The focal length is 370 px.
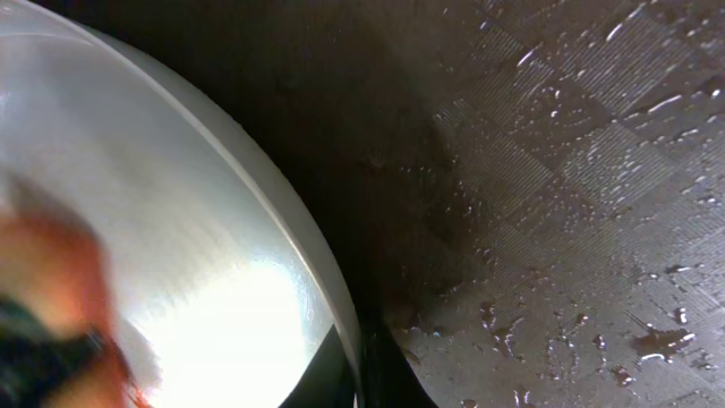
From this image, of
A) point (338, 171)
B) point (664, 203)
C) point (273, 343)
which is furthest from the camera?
point (273, 343)

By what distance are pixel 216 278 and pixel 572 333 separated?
101 mm

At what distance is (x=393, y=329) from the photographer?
0.320ft

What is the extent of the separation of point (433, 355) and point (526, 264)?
3.6 cm

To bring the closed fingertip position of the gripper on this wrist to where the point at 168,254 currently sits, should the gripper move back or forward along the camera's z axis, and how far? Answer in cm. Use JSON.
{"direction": "forward", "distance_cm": 3.0}

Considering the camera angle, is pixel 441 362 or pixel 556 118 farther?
pixel 441 362

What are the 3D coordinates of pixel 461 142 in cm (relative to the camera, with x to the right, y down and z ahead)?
(2.0, -1.2, 7.3)

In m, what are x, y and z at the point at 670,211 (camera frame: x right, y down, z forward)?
(0.054, 0.002, 0.063)

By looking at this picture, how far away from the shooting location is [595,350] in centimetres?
7.9

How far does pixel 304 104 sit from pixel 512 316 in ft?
0.221

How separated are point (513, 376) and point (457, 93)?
69 millimetres

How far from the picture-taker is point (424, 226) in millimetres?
82

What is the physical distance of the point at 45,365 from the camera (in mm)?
135

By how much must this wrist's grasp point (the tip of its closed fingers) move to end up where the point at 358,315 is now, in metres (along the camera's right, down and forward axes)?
(0.000, -0.004, 0.005)

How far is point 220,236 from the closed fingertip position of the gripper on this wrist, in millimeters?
52

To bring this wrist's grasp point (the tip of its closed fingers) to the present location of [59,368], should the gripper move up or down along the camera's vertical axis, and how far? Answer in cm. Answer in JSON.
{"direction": "down", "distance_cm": 2.8}

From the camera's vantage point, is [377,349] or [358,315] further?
[358,315]

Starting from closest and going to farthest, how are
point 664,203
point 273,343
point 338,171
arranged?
1. point 664,203
2. point 338,171
3. point 273,343

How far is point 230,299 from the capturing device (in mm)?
122

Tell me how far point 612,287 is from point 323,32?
7.7cm

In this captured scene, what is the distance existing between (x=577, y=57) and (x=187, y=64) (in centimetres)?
8.4

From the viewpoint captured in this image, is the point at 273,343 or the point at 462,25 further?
the point at 273,343

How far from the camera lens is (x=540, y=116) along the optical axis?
0.066m

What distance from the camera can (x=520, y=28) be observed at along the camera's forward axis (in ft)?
0.203

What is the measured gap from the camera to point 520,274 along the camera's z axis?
0.259 ft

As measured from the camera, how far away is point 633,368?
77 millimetres

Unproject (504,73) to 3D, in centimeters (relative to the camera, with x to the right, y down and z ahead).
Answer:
(2.6, -2.3, 6.5)
